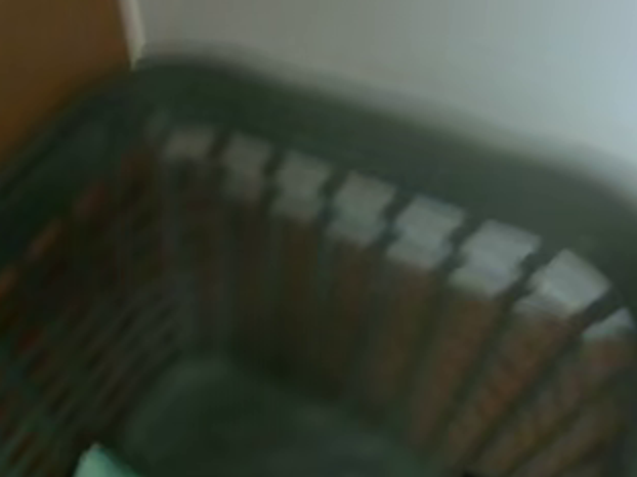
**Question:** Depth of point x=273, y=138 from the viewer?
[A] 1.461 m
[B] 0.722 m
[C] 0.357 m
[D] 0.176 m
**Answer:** [C]

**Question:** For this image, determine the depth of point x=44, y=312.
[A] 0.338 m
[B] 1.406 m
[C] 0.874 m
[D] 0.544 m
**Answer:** [A]

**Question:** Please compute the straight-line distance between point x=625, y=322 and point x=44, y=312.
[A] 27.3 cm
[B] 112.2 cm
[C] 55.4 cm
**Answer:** [A]

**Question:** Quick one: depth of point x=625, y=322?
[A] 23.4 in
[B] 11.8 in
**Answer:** [B]

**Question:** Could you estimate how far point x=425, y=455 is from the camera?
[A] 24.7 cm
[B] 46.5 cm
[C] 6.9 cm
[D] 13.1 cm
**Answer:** [B]

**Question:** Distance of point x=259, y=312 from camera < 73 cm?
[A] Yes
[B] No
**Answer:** [A]

